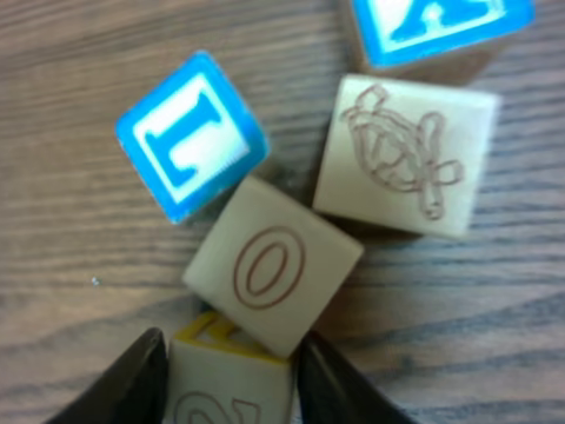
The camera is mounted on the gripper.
Q: Quick check: the blue-faced cube located at (191, 136) wider than 1 centimetre?
A: yes
